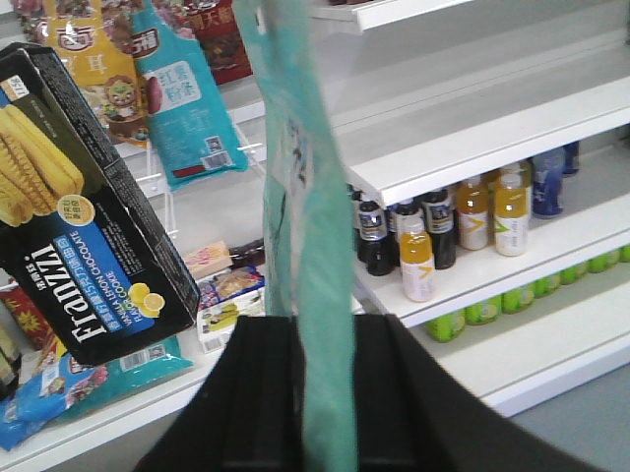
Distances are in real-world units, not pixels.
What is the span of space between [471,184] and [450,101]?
8.68 inches

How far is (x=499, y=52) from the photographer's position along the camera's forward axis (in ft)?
3.804

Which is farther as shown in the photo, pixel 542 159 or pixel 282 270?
pixel 542 159

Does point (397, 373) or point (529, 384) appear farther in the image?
point (529, 384)

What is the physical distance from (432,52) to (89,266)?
99.2cm

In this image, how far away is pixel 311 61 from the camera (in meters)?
0.094

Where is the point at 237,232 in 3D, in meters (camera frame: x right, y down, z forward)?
(-0.183, 0.031, 1.156)

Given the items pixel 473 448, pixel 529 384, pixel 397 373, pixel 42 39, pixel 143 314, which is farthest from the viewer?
pixel 529 384

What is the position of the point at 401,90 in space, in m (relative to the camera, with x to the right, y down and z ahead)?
(0.201, -0.300, 1.127)

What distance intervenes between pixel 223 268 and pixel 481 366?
640 mm

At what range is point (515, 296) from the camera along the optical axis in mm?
1223

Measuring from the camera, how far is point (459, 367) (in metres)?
1.149

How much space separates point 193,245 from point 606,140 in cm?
118.4

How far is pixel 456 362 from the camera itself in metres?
1.161

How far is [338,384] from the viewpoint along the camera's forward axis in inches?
3.21

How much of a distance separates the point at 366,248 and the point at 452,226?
0.191 meters

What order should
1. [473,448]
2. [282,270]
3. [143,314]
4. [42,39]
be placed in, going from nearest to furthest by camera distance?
1. [473,448]
2. [282,270]
3. [143,314]
4. [42,39]

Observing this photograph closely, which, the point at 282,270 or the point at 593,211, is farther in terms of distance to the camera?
the point at 593,211

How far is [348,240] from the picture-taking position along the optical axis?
0.087 metres

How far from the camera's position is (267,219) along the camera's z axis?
0.175m

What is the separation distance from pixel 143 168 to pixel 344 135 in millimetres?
445

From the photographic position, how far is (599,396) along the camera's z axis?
1.163 meters

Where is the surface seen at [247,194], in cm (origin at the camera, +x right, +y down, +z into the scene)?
(-15.7, -6.0, 113.7)
